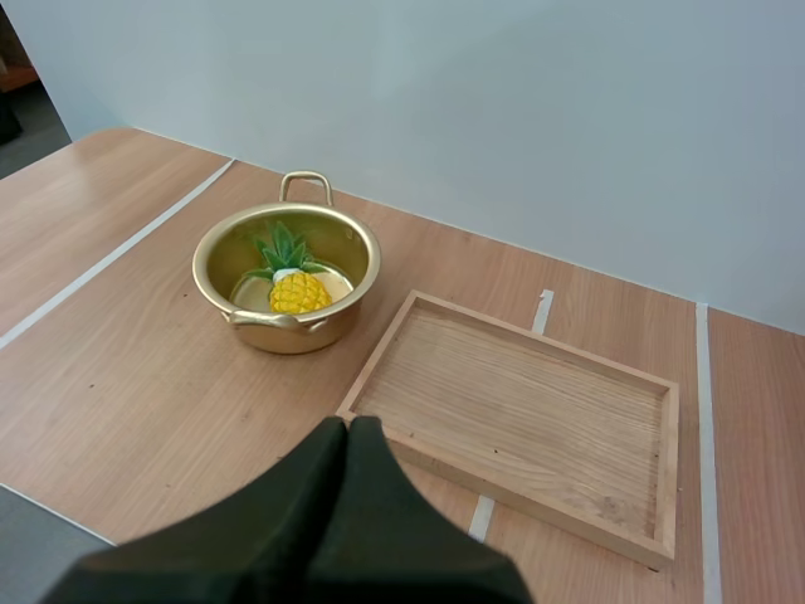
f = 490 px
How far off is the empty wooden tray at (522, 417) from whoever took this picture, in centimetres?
41.3 cm.
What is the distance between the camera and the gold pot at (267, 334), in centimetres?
41.3 cm.
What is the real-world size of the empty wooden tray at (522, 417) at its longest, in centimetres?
26.0 cm.
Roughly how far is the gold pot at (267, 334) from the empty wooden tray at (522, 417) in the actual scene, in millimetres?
228 mm.
